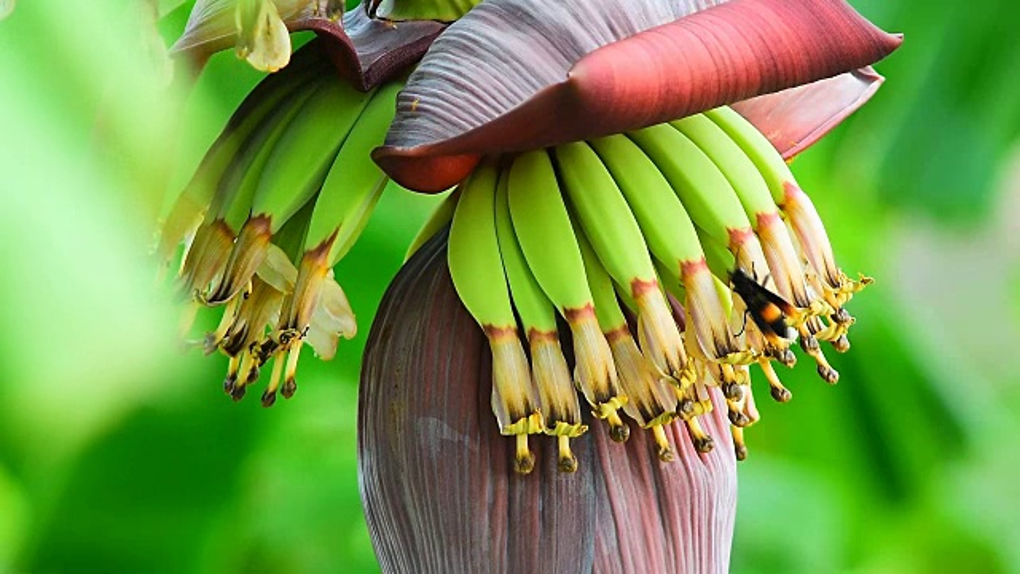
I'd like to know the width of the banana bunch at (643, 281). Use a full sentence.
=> The real-world width of the banana bunch at (643, 281) is close to 158 millimetres.
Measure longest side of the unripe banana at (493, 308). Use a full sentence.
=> Physically, the unripe banana at (493, 308) is about 113 millimetres in length.
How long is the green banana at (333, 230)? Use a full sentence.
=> A ruler laid along the green banana at (333, 230) would read about 123 millimetres.
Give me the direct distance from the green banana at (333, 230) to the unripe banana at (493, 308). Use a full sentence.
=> The green banana at (333, 230) and the unripe banana at (493, 308) are 69 millimetres apart.
